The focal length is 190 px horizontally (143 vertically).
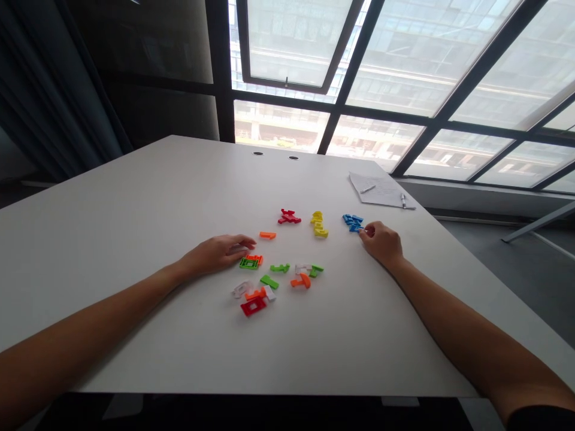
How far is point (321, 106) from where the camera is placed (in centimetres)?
134.6

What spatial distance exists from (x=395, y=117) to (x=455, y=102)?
1.544ft

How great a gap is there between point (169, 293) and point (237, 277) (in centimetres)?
11.5

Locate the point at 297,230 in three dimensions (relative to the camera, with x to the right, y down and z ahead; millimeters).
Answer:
(27, 55, 529)

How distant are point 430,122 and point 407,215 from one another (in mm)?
1485

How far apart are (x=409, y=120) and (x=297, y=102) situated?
2.987 ft

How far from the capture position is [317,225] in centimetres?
53.7

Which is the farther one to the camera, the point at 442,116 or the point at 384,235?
the point at 442,116

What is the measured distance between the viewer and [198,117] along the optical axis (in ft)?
5.060

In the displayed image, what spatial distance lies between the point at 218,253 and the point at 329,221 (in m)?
0.356

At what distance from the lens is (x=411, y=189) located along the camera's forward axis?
1.925 metres

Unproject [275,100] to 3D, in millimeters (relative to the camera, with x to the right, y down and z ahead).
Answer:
(-85, -1075, 1312)

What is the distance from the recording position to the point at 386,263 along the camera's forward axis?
42.0 centimetres

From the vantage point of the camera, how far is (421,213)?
2.301 ft

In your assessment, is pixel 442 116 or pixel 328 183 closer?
pixel 328 183

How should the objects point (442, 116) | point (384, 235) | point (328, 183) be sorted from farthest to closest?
point (442, 116), point (328, 183), point (384, 235)

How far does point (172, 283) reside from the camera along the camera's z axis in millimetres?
315

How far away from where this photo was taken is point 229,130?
5.076 ft

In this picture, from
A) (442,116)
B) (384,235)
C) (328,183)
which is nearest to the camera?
(384,235)

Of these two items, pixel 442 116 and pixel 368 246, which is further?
pixel 442 116

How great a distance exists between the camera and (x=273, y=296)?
341 mm

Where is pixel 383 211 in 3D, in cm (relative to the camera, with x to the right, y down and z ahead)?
(35.1, -2.0, 68.9)

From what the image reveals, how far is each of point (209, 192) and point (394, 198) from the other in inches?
27.98
